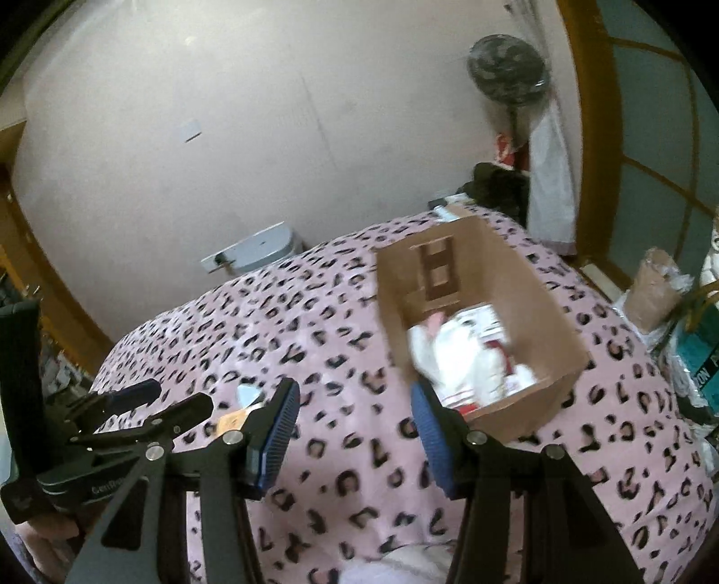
Depth of the spot at pixel [460, 106] from the viewer? Tell me briefly. -> Somewhere near 99.1 centimetres.
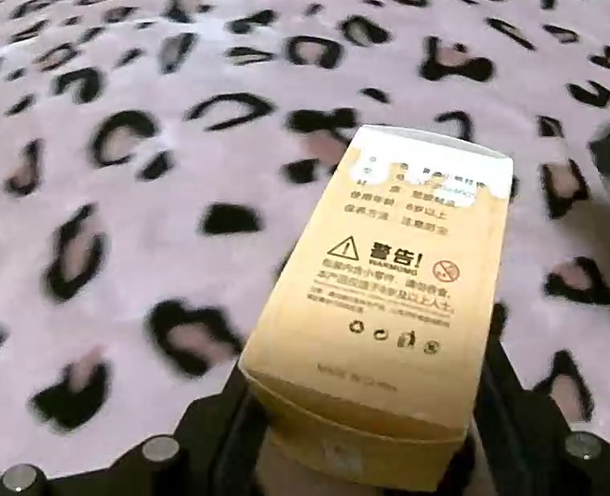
Depth of the spot at pixel [203, 475] from the viewer? Tell me briefly. -> Somewhere near 7.6 centimetres.
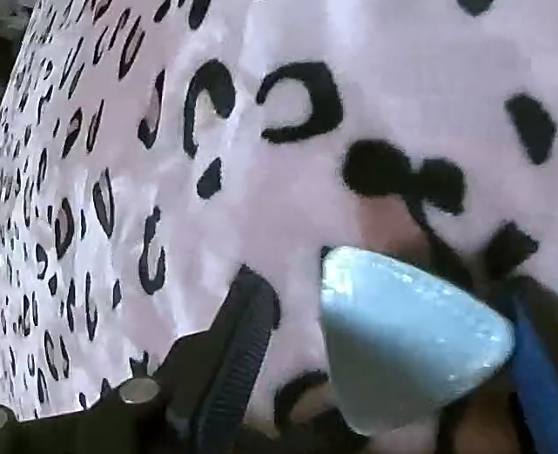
Depth of the spot at pixel [51, 274] from the viewer? Tell me briefly. -> Somewhere near 35.6 centimetres.
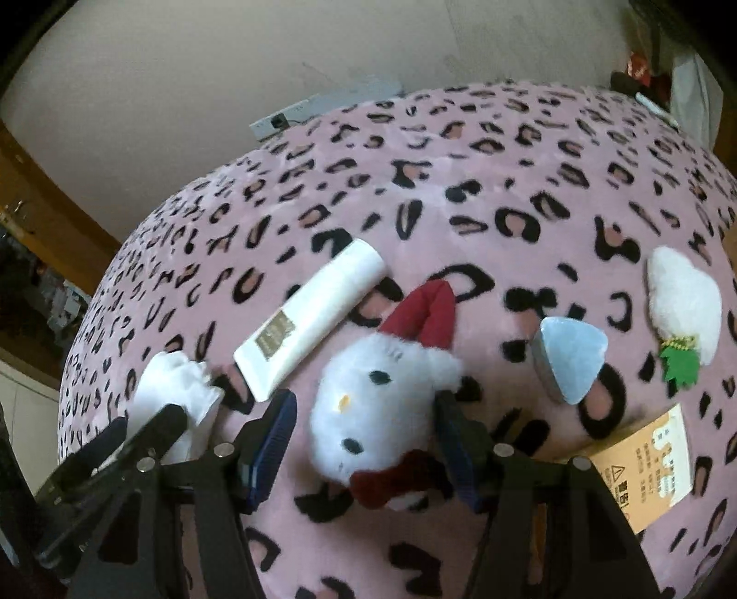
Depth of the spot at pixel [407, 304] from the viewer? Tell me briefly. -> Somewhere near 13.7 centimetres.
